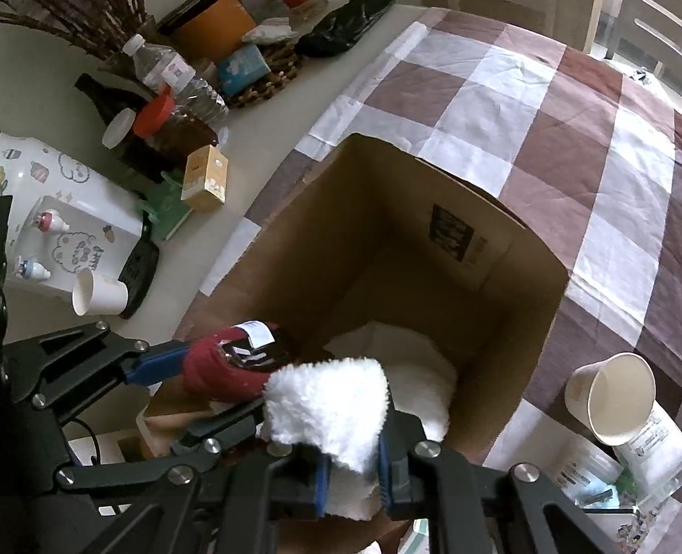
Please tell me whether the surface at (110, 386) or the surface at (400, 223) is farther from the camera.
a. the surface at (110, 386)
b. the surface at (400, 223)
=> b
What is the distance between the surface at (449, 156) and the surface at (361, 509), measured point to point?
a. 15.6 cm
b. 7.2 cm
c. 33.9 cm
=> c
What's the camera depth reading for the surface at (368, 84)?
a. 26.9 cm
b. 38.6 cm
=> b
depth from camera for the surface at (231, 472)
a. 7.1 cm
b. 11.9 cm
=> a
